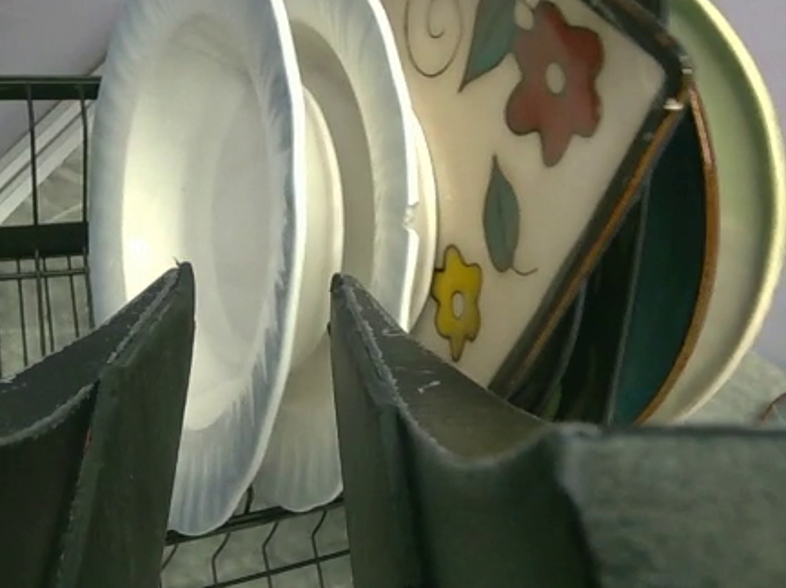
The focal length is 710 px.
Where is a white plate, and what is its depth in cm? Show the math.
Pixel: (730, 84)
Opposite edges: (714, 392), (732, 29)
Size in pixels = √((732 - 714)² + (392 - 29)²) = 363 px
Actual size ≈ 12.1 cm
Distance from the camera = focal length × actual size / size in pixels = 710 × 12.1 / 363 = 23.7 cm
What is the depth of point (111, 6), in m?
0.615
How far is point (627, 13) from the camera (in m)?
0.147
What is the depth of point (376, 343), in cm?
10.1
